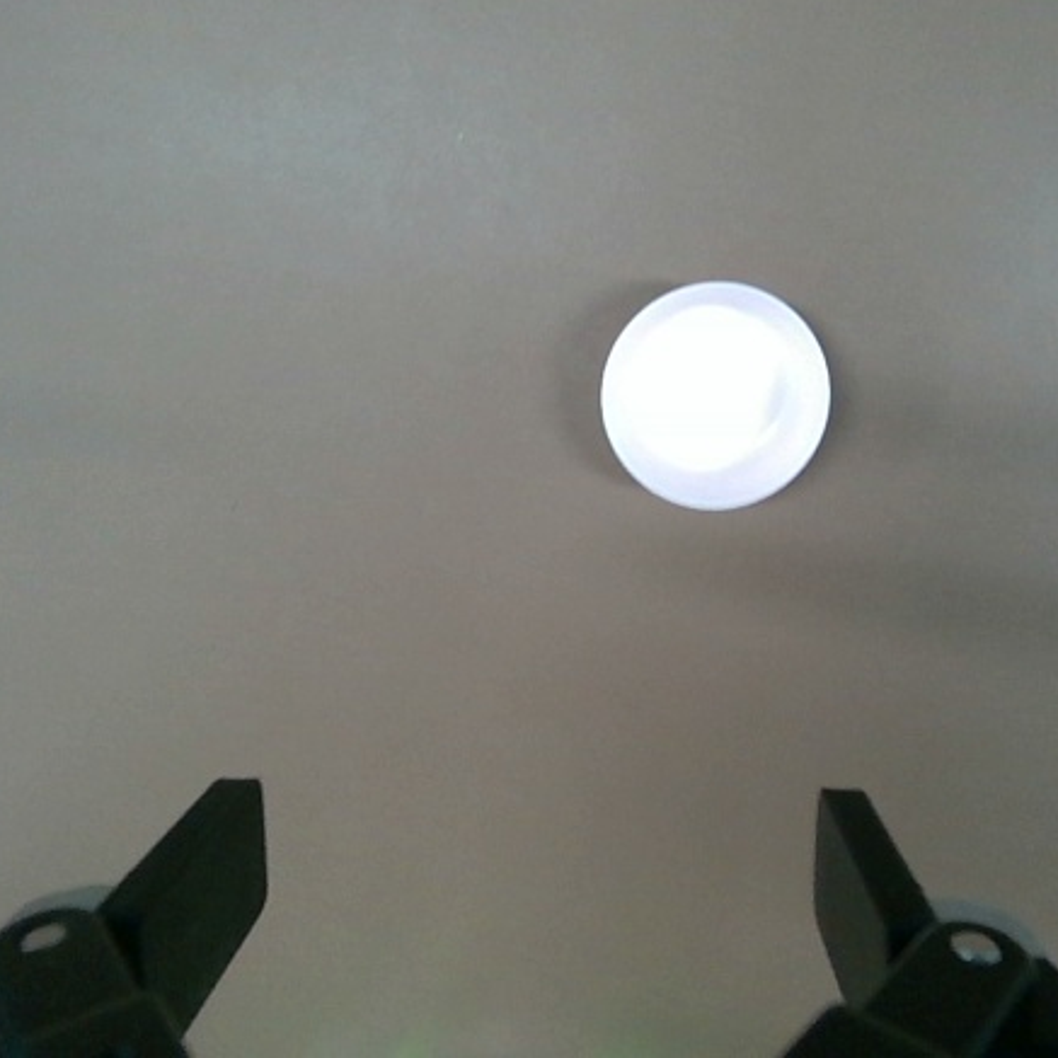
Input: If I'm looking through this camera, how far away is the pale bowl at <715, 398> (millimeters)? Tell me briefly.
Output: The camera sees the pale bowl at <715, 398> at a depth of 522 millimeters.
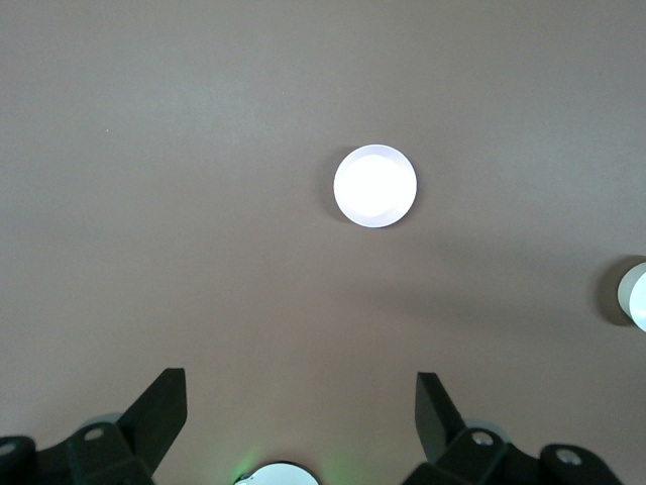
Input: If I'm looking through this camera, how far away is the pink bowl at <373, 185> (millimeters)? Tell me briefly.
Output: The camera sees the pink bowl at <373, 185> at a depth of 606 millimeters.
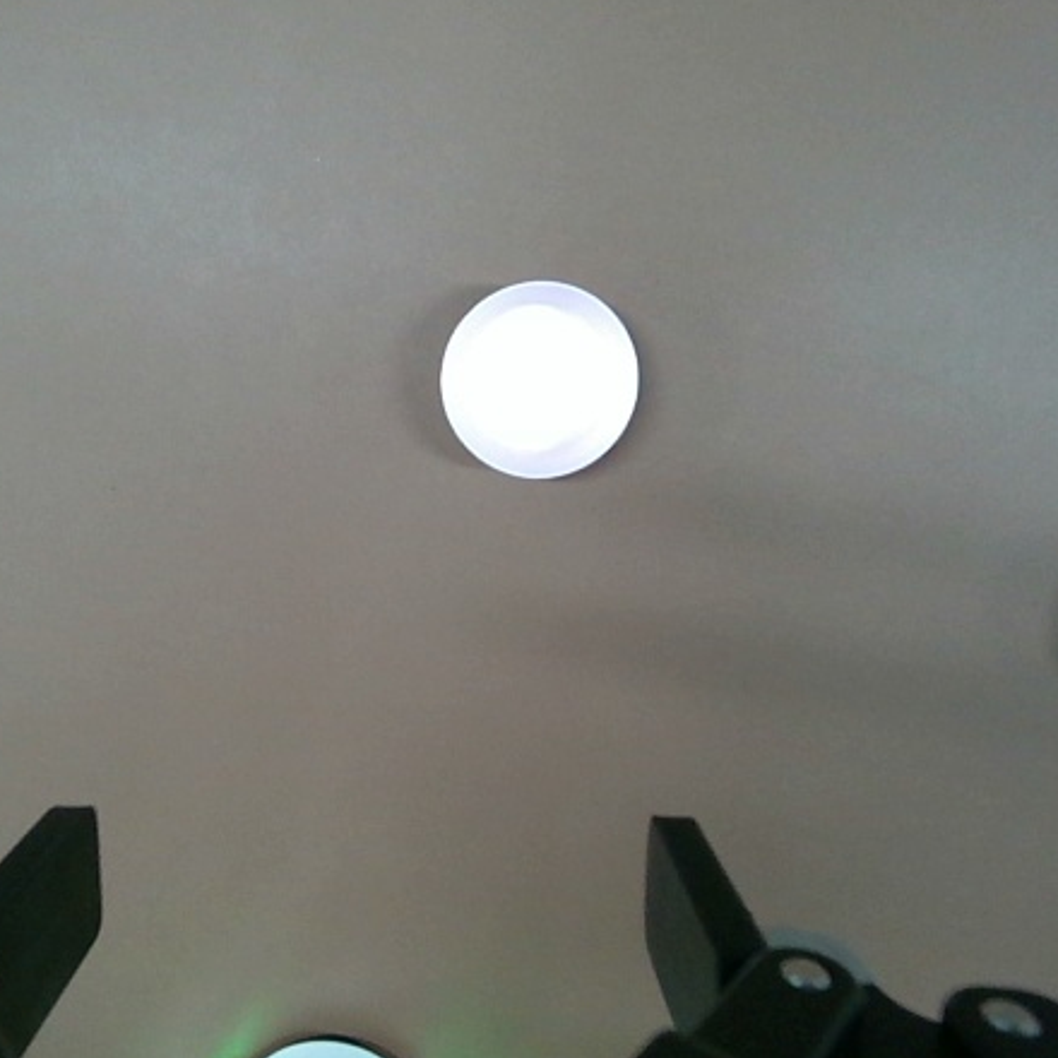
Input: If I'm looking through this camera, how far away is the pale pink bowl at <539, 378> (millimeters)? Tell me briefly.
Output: The camera sees the pale pink bowl at <539, 378> at a depth of 604 millimeters.
